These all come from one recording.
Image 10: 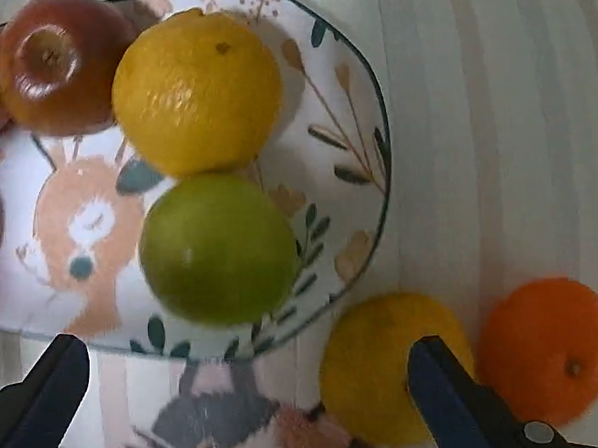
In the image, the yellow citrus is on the left.
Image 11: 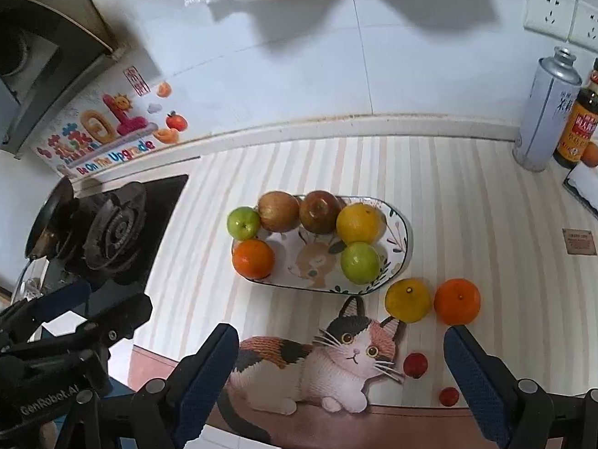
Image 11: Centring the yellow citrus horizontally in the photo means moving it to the left.
